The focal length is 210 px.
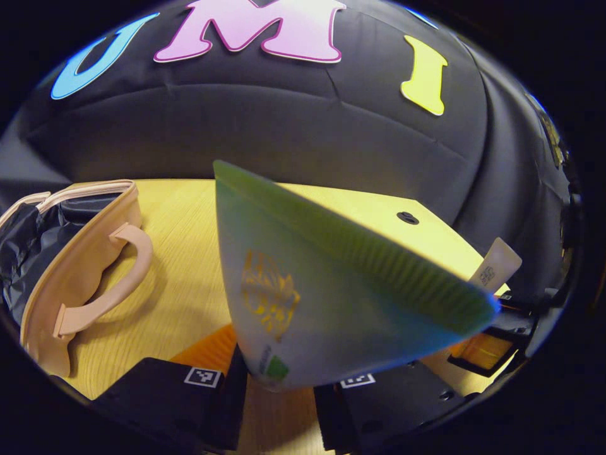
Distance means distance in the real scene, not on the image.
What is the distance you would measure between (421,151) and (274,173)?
0.364 meters

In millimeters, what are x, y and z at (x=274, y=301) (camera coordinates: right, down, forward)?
(-9, 27, 62)

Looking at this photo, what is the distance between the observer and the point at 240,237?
0.226ft

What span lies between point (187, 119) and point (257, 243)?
394 mm

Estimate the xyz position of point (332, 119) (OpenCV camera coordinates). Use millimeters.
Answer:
(65, -242, 344)

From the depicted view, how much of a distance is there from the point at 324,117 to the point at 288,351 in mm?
409

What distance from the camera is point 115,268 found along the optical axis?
0.148 meters

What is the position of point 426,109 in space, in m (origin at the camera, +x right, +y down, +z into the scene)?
(0.299, -0.311, 0.327)

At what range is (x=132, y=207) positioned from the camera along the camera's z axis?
0.179 m

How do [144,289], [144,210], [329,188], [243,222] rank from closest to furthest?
[243,222] < [144,289] < [144,210] < [329,188]

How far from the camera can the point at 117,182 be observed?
0.626ft

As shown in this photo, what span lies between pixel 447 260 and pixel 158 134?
623 millimetres

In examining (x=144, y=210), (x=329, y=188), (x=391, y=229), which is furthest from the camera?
(x=329, y=188)

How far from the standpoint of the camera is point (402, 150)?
1.309 ft

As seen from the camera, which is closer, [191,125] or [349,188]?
[191,125]

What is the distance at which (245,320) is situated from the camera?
7.4 cm

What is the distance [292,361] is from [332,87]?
444 mm

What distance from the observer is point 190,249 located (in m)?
0.217

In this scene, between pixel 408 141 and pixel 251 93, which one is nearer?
pixel 251 93

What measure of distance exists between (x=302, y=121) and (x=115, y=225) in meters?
0.361

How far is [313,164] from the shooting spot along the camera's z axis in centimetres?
42.4

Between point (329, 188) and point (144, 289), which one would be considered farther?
point (329, 188)

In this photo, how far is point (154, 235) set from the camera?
0.222m
